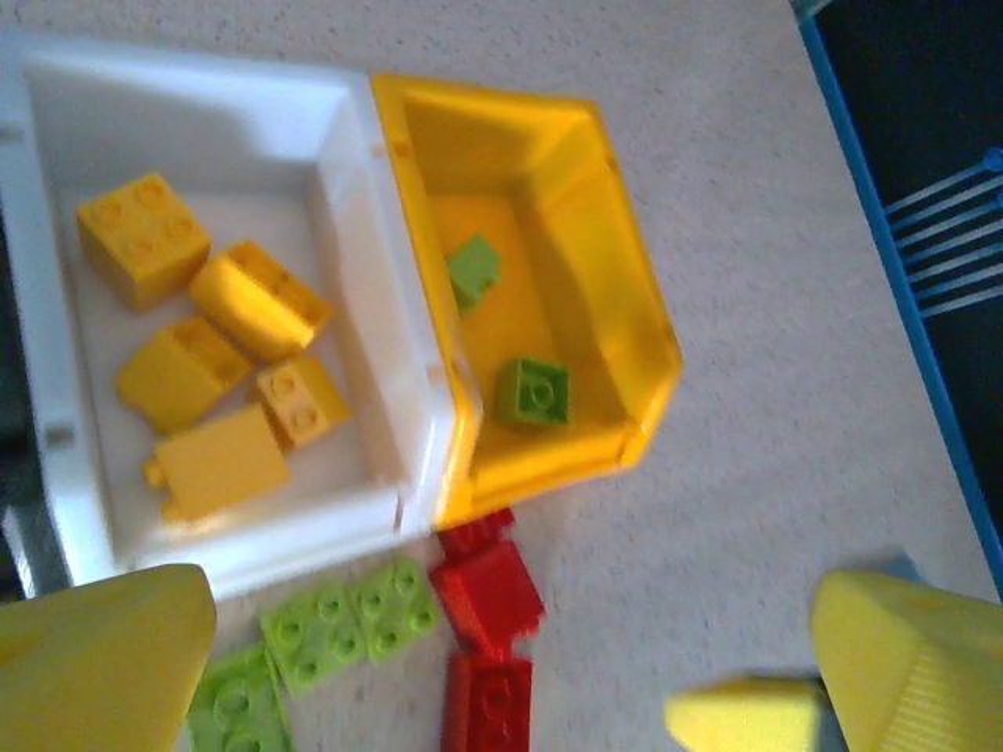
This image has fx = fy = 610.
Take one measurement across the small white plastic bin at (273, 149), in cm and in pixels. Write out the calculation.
Actual size ≈ 18.4 cm
Edges: (189, 54), (269, 582)
Size in pixels = √((269 − 189)² + (582 − 54)²) = 534 px
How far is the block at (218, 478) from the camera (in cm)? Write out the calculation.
Actual size ≈ 3.1 cm
Edges: (198, 427), (230, 507)
Size in pixels = √((230 − 198)² + (507 − 427)²) = 86 px
Depth = focal length × actual size / size in pixels = 610 × 3.1 / 86 = 22.0 cm
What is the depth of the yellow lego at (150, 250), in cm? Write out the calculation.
Actual size ≈ 4.3 cm
Edges: (105, 195), (182, 288)
Size in pixels = √((182 − 105)² + (288 − 195)²) = 121 px
Depth = focal length × actual size / size in pixels = 610 × 4.3 / 121 = 21.7 cm
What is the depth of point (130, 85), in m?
0.199
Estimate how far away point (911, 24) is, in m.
0.589
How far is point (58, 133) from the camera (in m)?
0.209
